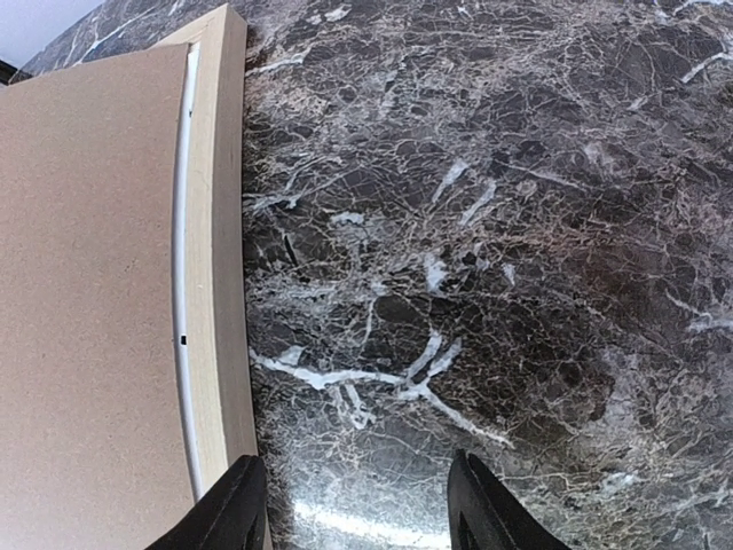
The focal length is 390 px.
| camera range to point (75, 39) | 33.9 centimetres. |
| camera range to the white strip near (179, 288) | 17.4 centimetres. |
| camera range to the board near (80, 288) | 16.5 centimetres. |
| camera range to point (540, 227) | 14.7 centimetres. |
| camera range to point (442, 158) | 16.5 centimetres. |
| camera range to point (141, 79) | 18.9 centimetres. |
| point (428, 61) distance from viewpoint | 17.4 centimetres. |
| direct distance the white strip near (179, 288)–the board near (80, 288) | 5.6 centimetres. |
